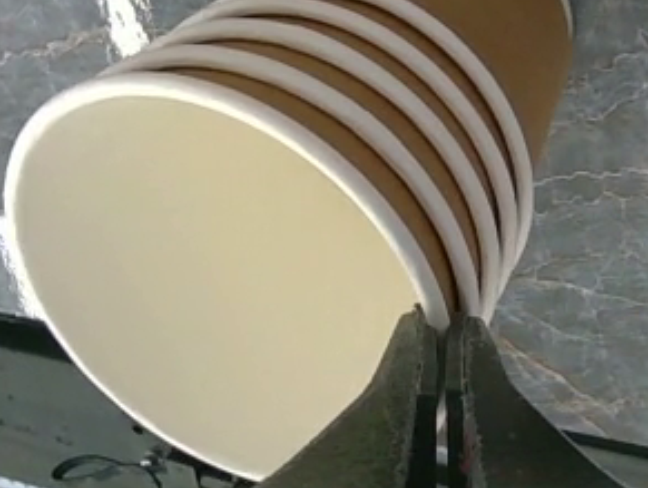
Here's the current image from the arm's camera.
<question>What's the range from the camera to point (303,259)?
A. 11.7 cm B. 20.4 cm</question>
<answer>B</answer>
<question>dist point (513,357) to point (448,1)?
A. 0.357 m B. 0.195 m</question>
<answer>B</answer>
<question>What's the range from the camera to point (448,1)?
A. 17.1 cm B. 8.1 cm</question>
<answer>A</answer>
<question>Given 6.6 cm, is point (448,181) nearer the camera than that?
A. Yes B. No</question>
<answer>B</answer>
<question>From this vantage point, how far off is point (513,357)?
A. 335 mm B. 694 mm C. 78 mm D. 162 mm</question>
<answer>A</answer>
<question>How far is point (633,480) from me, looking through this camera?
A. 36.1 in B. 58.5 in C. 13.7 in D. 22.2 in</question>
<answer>C</answer>
